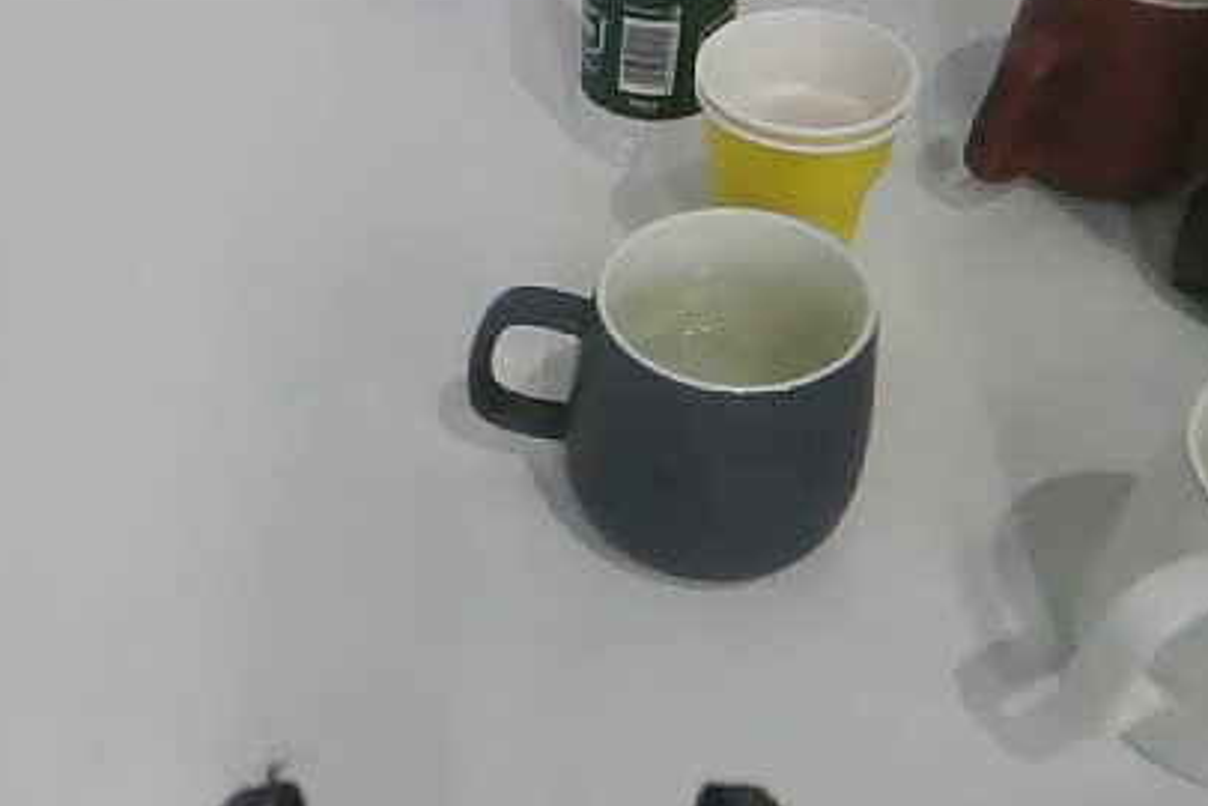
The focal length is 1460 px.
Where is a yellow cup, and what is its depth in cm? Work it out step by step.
Pixel: (809, 88)
Edges: (698, 83), (893, 140)
Size in pixels = sqrt((893 - 698)**2 + (140 - 83)**2) = 203 px
True size ~ 6.6 cm
Distance from the camera = focal length * true size / size in pixels = 1460 * 6.6 / 203 = 47.5 cm
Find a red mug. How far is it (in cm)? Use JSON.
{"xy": [1122, 88], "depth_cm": 52.4}
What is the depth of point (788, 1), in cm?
67.2
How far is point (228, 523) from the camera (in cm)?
45.8
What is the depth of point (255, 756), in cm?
40.2
